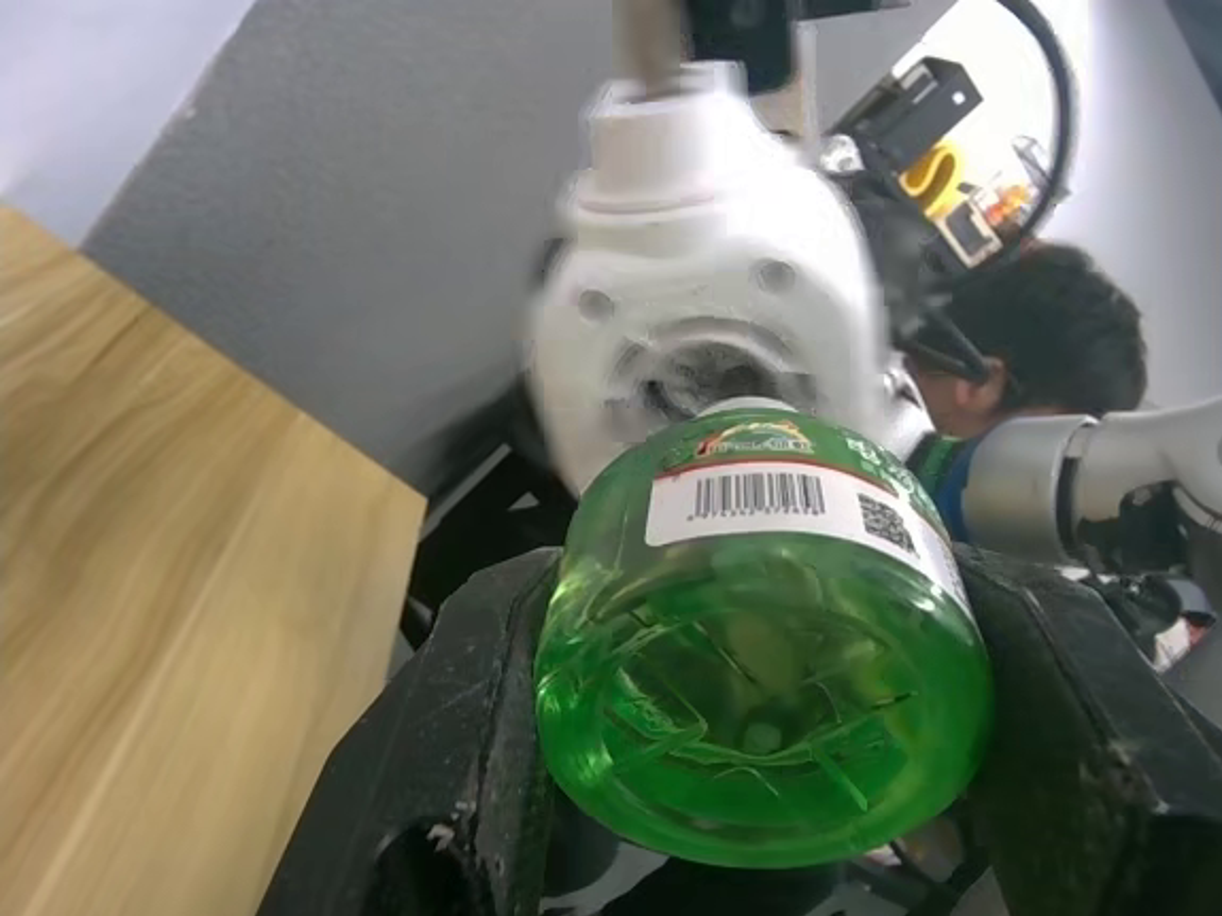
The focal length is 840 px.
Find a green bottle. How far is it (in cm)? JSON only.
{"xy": [761, 674], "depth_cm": 7.6}
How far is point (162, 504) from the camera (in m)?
0.41
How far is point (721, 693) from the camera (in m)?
0.08
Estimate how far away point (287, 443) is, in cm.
53.0
